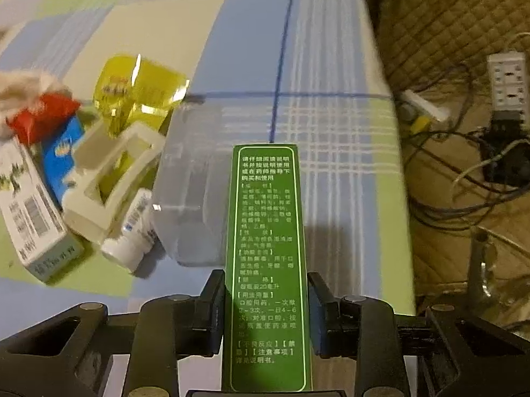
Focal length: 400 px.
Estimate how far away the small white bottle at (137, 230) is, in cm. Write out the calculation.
Actual span ≈ 2.4 cm
Edges: (122, 220), (155, 242)
Span in the image = √((155 − 122)² + (242 − 220)²) = 40 px
Depth = focal length × actual span / span in the image = 400 × 2.4 / 40 = 24.0 cm
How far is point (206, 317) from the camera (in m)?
0.098
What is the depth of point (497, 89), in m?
0.641
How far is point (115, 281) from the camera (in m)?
0.233
